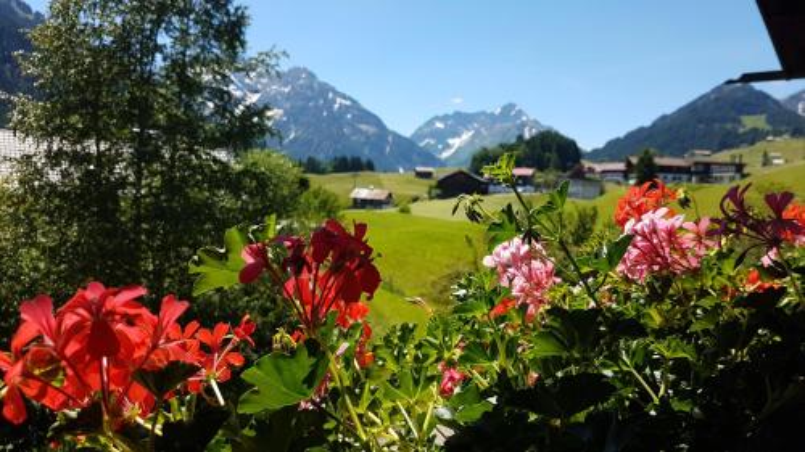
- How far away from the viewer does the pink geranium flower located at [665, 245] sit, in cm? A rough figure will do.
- 103cm
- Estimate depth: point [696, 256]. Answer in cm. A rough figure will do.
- 103cm
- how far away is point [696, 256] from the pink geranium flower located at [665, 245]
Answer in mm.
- 33mm
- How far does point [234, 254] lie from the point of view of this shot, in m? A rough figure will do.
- 1.02m
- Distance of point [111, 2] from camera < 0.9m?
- no
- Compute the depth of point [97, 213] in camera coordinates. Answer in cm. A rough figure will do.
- 123cm
